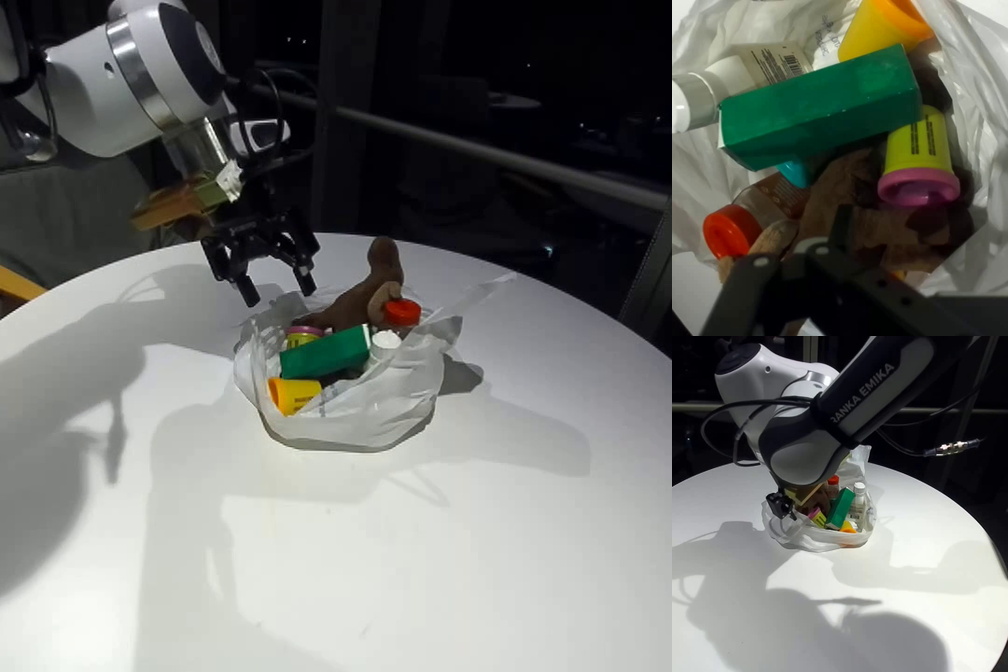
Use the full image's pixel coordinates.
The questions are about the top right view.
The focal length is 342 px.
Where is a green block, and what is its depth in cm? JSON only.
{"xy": [819, 107], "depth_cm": 18.8}
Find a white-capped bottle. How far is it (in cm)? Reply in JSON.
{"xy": [735, 74], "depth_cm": 21.1}
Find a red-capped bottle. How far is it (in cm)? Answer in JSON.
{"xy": [731, 228], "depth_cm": 22.0}
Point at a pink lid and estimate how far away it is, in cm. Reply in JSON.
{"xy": [919, 187], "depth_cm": 21.4}
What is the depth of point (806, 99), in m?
0.190
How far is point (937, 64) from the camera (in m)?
0.221
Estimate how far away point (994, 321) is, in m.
0.086
